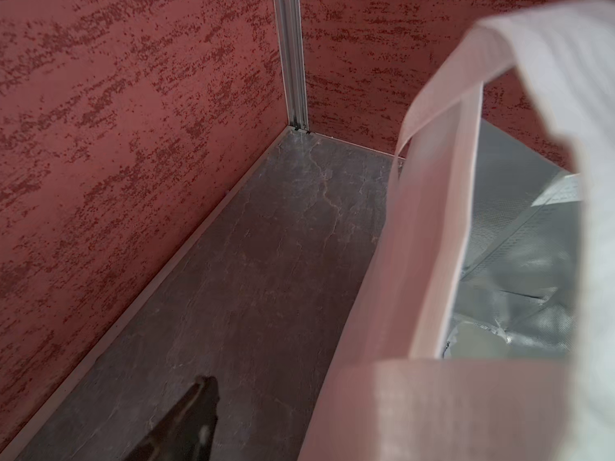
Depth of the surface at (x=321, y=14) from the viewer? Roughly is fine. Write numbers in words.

four hundred sixty-nine millimetres

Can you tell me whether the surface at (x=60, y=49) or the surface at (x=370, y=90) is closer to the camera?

the surface at (x=60, y=49)

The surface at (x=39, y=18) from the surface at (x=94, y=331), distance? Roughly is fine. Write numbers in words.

three hundred twenty-five millimetres

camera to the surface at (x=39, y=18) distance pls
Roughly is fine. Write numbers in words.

two hundred twenty-nine millimetres

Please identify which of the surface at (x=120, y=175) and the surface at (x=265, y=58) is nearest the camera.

the surface at (x=120, y=175)

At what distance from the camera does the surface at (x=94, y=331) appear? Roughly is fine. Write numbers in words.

three hundred sixty-eight millimetres

